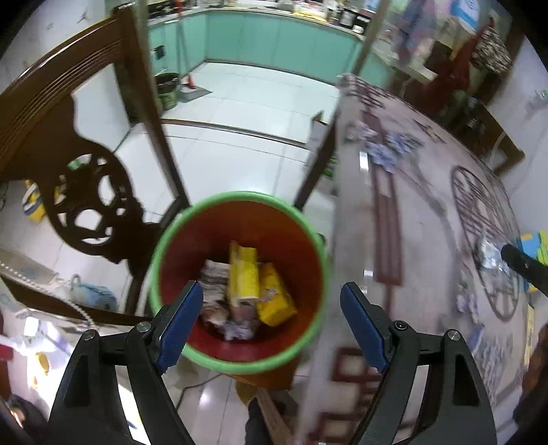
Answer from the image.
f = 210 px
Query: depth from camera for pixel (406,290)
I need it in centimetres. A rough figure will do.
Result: 20 cm
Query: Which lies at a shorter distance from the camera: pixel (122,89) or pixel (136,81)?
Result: pixel (136,81)
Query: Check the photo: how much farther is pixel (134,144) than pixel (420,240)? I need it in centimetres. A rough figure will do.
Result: 95 cm
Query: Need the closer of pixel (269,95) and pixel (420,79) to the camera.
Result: pixel (420,79)
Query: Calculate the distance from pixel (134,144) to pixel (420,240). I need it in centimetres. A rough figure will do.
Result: 161 cm
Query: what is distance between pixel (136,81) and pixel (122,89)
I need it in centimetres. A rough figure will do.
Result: 140 cm
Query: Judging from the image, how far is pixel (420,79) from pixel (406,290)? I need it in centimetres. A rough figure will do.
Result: 115 cm
